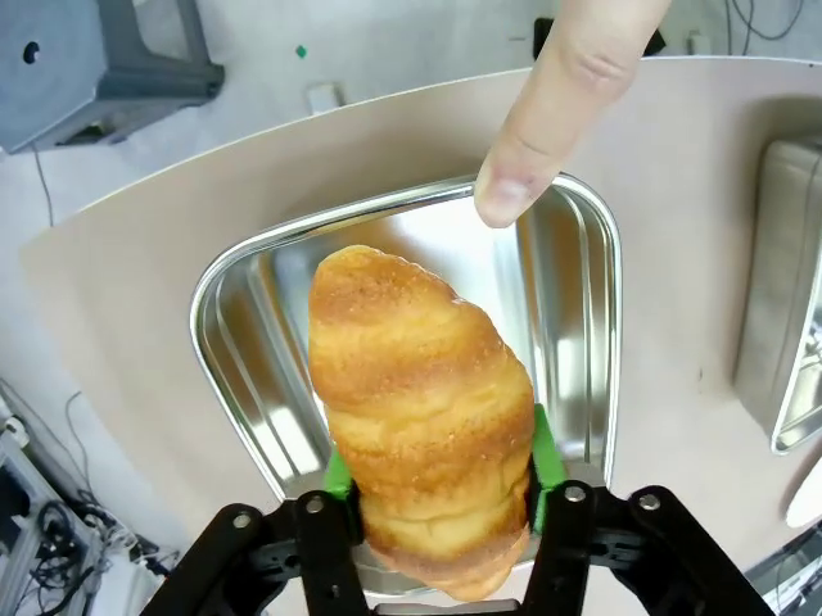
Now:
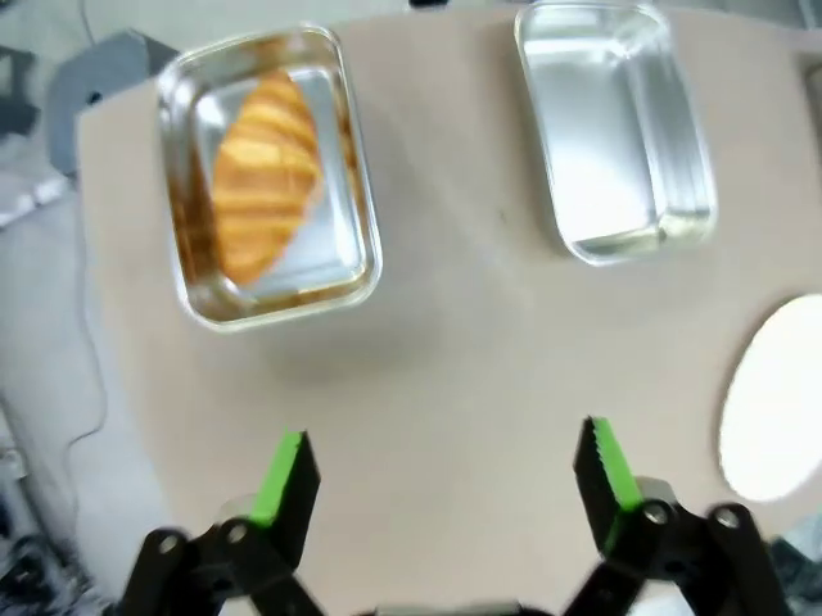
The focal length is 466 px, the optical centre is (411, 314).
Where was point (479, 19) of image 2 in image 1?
[741, 95]
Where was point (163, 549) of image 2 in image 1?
on the gripper
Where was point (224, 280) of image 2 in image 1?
hidden
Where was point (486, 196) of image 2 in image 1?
[691, 355]
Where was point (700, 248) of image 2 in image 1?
out of view
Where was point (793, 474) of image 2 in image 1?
out of view
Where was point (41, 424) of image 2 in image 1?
[34, 387]
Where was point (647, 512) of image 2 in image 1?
on the gripper
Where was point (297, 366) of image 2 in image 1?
hidden
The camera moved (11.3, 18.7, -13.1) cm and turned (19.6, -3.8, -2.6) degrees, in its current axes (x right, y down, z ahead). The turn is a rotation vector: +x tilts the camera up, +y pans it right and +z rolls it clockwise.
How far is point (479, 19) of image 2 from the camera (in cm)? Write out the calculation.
Match in image 1: (741, 95)
Lens distortion: too large to triangulate
Depth by eye ≈ 30.2 cm
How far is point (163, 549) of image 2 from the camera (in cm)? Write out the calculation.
Match in image 1: it moves with the camera, so can't triangulate
Depth by eye ≈ 9.0 cm
